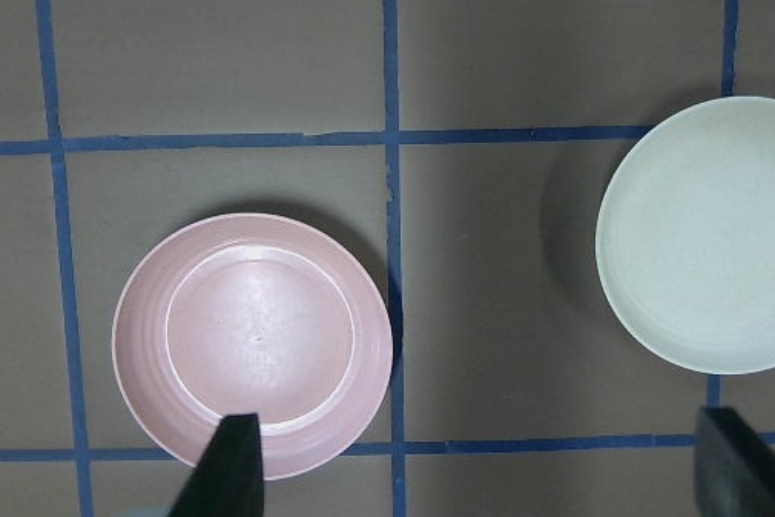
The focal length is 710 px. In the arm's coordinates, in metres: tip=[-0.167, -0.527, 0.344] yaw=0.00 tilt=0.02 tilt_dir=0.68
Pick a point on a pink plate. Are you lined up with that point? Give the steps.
Pink plate: pixel (249, 313)
Going straight down, the gripper lands at: (430, 200)
Gap right in the picture ≈ -0.137 m
Gap up in the picture ≈ -0.084 m
Picture right, in the arm's axes = (cos(yaw), sin(yaw)) = (cos(0.00), sin(0.00)) = (1.000, 0.000)
Picture up, in the arm's axes = (-sin(yaw), cos(yaw)) = (0.000, 1.000)
Move = gap right × picture right + gap up × picture up = -0.137 × (1.000, 0.000) + (-0.084) × (0.000, 1.000) = (-0.137, -0.084) m
Target = tip + move = (-0.167, -0.527) + (-0.137, -0.084) = (-0.304, -0.611) m
Length of the move = √((-0.137)² + (-0.084)²) = 0.161 m
Lined up (within 0.02 m)? 0.161 ≥ 0.02, so no
